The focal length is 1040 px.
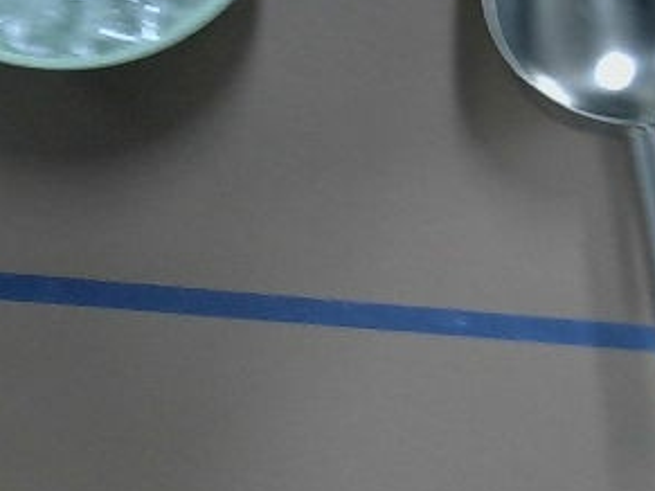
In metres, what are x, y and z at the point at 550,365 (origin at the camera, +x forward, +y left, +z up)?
(0.388, -0.084, -0.045)

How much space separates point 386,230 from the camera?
38.5 cm

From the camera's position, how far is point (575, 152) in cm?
38.8

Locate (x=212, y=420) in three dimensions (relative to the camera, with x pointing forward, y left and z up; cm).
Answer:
(38.2, 4.2, -6.4)

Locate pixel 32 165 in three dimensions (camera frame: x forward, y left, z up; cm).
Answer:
(38.0, 10.5, 2.9)

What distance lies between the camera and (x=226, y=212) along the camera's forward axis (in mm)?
383

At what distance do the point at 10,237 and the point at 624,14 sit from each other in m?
0.23

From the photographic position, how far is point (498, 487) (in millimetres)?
387

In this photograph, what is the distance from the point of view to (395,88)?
385 millimetres

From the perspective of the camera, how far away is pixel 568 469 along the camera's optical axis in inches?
15.28

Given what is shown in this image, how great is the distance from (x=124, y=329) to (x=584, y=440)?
175mm

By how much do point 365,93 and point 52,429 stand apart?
0.17 meters

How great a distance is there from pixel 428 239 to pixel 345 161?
0.140ft

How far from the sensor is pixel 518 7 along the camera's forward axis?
1.180ft

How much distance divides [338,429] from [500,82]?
143mm

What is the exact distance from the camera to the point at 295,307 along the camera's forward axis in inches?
15.12

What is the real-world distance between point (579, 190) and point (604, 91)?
4.4cm

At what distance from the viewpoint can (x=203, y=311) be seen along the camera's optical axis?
1.255ft
